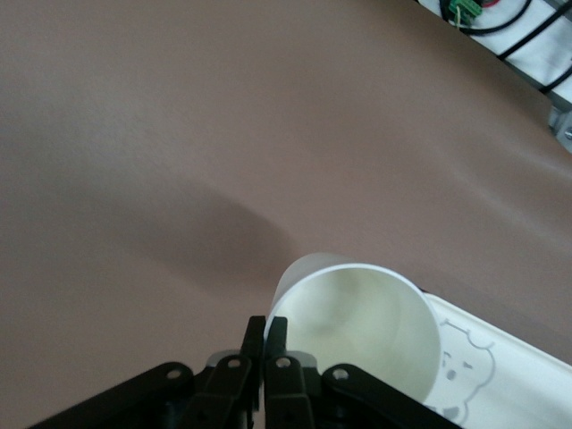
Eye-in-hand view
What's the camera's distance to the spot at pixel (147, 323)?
295 millimetres
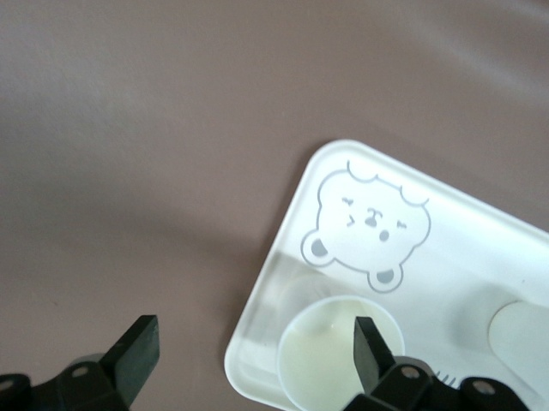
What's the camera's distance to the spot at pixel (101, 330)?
258 millimetres
